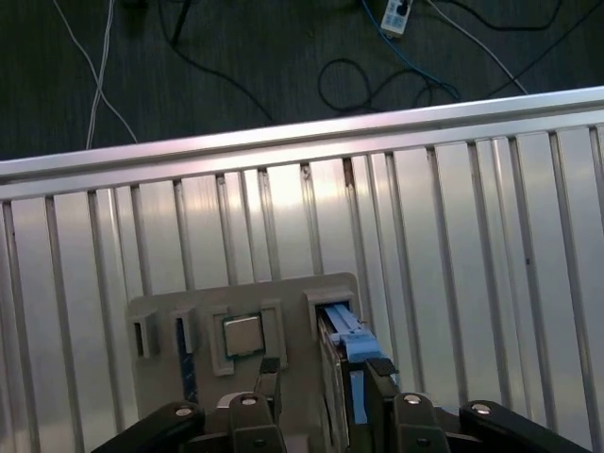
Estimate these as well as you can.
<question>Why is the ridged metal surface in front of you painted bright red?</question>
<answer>It isn't red; it's bare silver metal</answer>
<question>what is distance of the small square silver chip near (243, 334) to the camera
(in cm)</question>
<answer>32.7</answer>
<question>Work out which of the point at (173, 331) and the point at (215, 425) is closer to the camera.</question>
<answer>point at (215, 425)</answer>
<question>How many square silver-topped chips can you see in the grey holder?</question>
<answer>There is one square silver-topped chip in the holder.</answer>
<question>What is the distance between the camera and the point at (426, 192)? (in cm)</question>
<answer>35.3</answer>
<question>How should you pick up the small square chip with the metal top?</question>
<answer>Gently, by its edges</answer>
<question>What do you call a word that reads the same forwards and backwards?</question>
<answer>A palindrome</answer>
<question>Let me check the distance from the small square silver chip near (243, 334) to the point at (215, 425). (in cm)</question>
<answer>22.3</answer>
